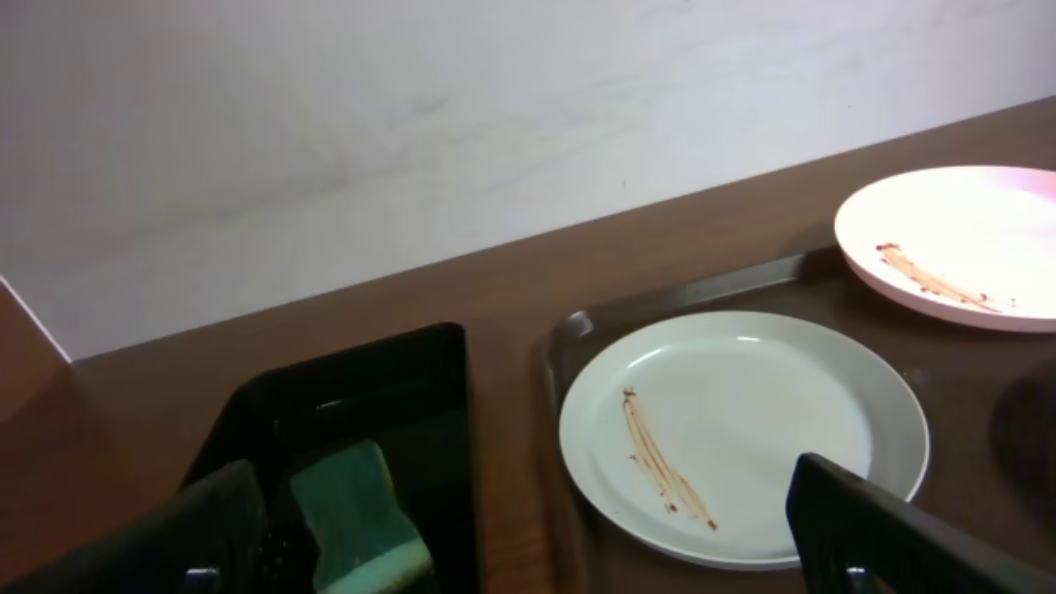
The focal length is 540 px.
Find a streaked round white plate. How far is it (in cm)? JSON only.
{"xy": [761, 388], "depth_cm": 32.8}
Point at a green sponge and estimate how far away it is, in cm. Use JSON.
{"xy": [375, 558], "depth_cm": 26.1}
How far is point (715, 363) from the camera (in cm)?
35.6
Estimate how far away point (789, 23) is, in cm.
55.0
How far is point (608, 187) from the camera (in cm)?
61.6
